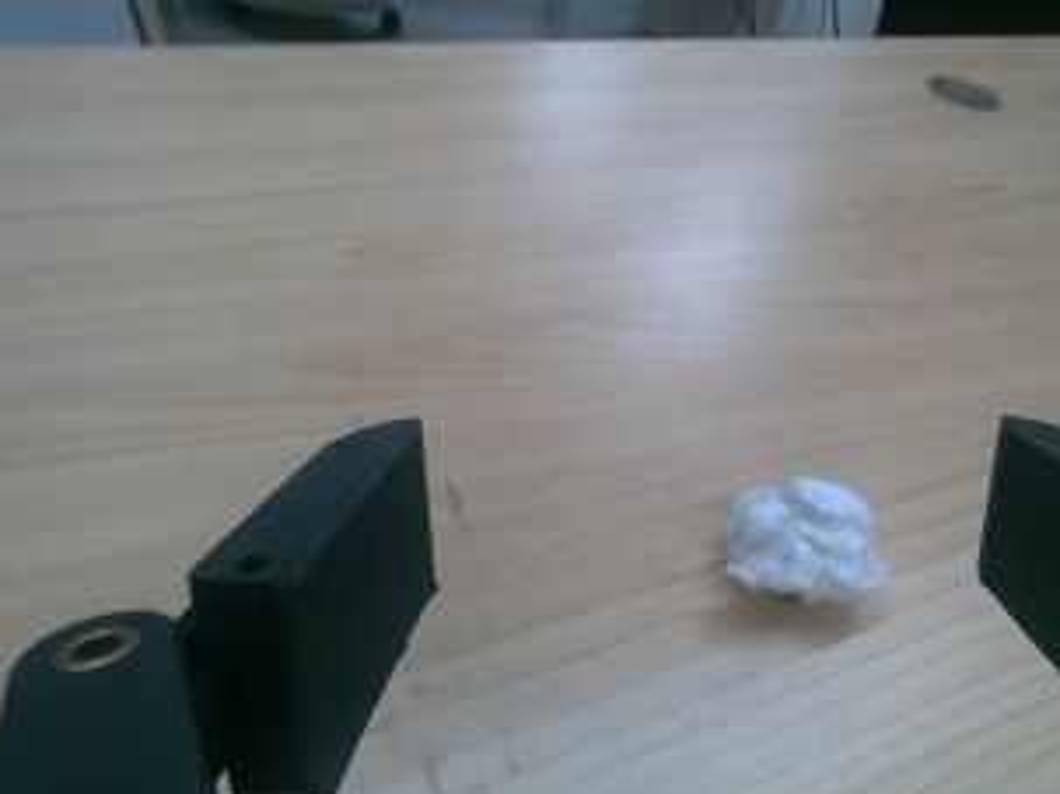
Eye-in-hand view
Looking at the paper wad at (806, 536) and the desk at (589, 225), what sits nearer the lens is the paper wad.
